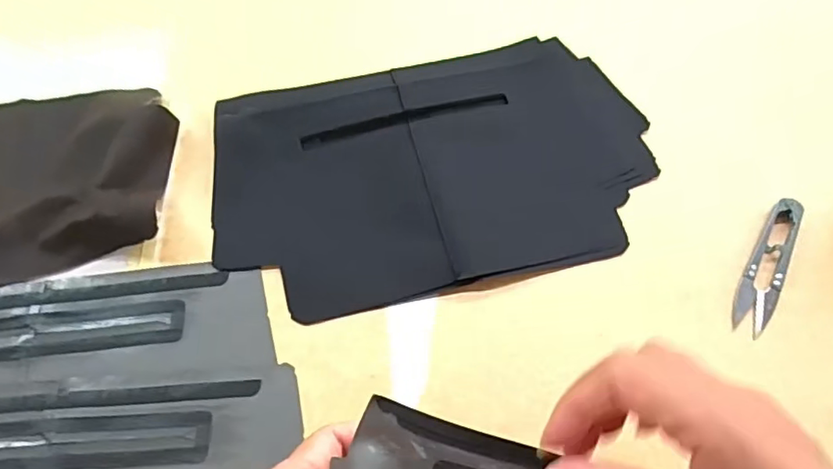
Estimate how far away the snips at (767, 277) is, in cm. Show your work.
Opposite edges: (797, 200), (752, 337)
Physical size: about 9.3 cm
Size in the image = sqrt((797 - 752)^2 + (337 - 200)^2) = 144 px
Focal length: about 570 px
Depth = focal length * physical size / size in the image = 570 * 9.3 / 144 = 36.8 cm
